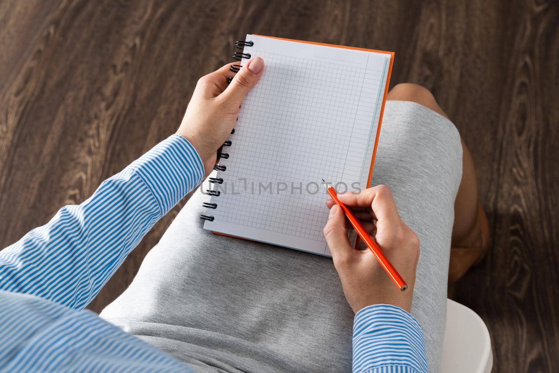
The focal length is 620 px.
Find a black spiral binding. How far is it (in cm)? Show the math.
Location: (229, 142)
Opposite edges: (208, 219), (244, 40)
Span in the image = √((244 - 208)² + (219 - 40)²) = 183 px
Real span ≈ 19.6 cm
Depth = focal length × real span / span in the image = 620 × 19.6 / 183 = 66.4 cm
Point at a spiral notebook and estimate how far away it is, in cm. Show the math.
Location: (297, 140)
Opposite edges: (247, 237), (346, 46)
Span in the image = √((346 - 247)² + (237 - 46)²) = 215 px
Real span ≈ 22.6 cm
Depth = focal length × real span / span in the image = 620 × 22.6 / 215 = 65.2 cm
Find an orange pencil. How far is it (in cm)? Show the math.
Location: (368, 240)
Opposite edges: (322, 180), (405, 289)
Span in the image = √((405 - 322)² + (289 - 180)²) = 137 px
Real span ≈ 12.5 cm
Depth = focal length × real span / span in the image = 620 × 12.5 / 137 = 56.6 cm
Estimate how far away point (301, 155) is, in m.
0.648
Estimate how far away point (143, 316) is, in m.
0.605
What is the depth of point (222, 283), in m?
0.627
